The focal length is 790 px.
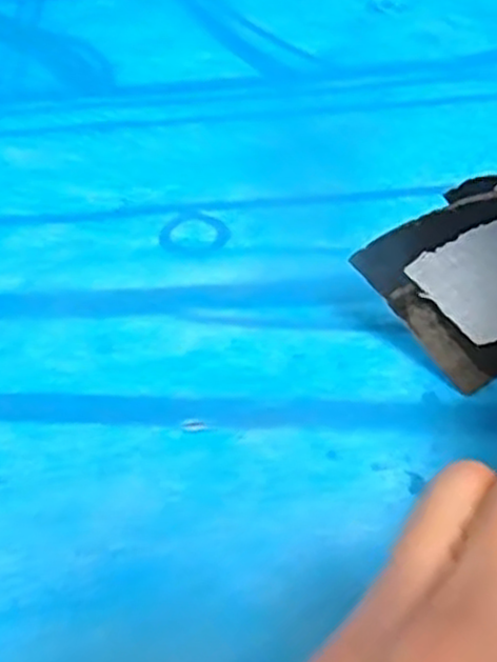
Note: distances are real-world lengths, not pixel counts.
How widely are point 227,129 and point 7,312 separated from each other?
14.6cm

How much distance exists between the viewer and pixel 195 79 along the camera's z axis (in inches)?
16.25

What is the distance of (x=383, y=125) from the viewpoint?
38.3 cm

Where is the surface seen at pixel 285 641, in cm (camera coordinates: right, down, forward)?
(1.0, 8.8, 23.5)

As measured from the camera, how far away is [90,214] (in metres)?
0.354

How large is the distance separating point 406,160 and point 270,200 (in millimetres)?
69

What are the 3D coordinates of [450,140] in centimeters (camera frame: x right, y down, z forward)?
(9.7, -9.1, 37.6)

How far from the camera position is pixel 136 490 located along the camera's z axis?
26.8 cm

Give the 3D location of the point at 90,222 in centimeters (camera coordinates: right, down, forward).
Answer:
(-7.1, -4.9, 35.0)

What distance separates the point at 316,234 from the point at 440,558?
0.664 feet

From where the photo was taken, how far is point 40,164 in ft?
1.232

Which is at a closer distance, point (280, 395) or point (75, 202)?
point (280, 395)

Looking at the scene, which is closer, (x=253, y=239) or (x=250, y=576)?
(x=250, y=576)

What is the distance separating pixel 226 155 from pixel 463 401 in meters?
0.166

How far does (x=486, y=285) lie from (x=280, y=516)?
103 mm

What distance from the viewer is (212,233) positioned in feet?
1.123

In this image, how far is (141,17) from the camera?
449 millimetres

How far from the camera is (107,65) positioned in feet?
1.387

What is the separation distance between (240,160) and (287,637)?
218mm

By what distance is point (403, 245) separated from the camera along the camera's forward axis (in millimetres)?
267

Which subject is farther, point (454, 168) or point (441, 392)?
point (454, 168)

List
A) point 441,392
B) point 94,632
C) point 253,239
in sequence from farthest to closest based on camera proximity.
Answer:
1. point 253,239
2. point 441,392
3. point 94,632

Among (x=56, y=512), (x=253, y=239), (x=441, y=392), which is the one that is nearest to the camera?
(x=56, y=512)
